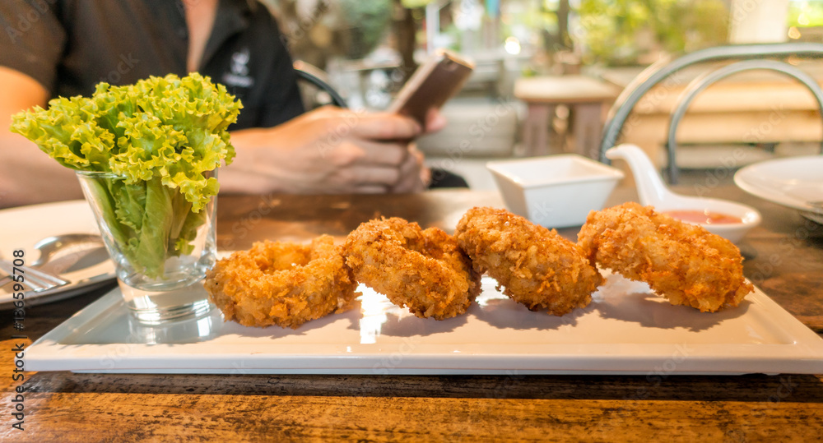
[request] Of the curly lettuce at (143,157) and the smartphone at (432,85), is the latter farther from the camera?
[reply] Yes.
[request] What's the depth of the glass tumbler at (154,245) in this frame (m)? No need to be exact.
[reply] Around 0.30 m.
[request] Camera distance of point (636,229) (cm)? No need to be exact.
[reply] Maybe 30 cm.
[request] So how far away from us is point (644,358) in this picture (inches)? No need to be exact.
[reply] The depth is 10 in.
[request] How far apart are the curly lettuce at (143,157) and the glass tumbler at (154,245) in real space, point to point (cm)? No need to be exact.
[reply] About 5 cm.
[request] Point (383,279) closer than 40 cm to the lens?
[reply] Yes.
